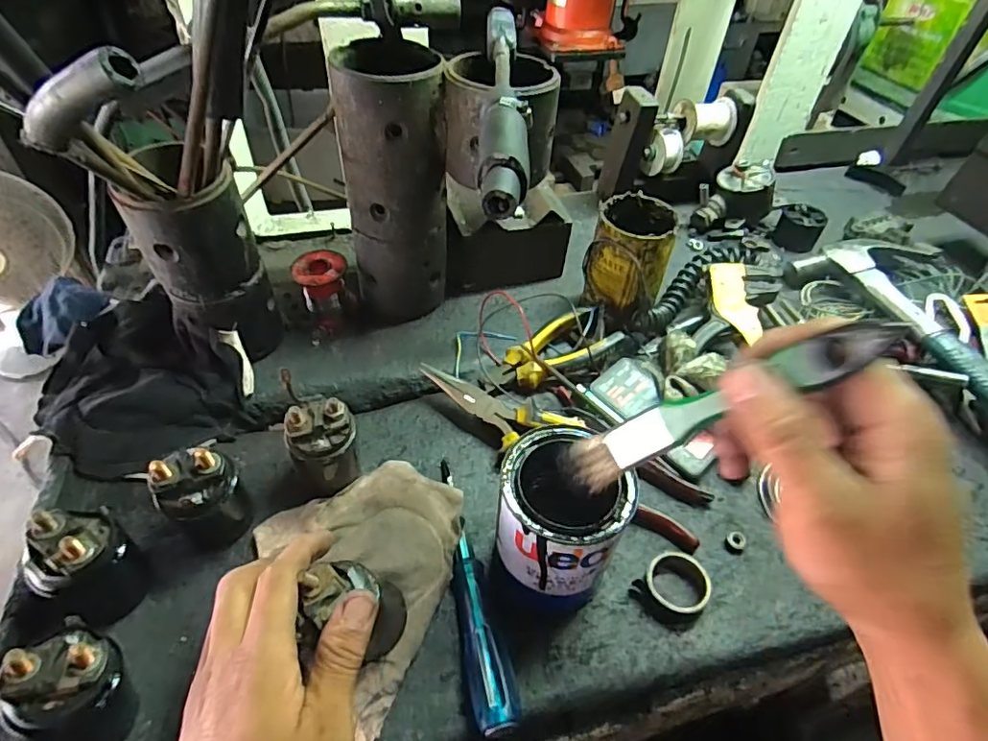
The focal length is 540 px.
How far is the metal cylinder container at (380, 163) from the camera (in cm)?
49.0
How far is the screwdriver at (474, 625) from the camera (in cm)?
37.2
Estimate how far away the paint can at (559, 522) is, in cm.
36.4
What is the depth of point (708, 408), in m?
0.246
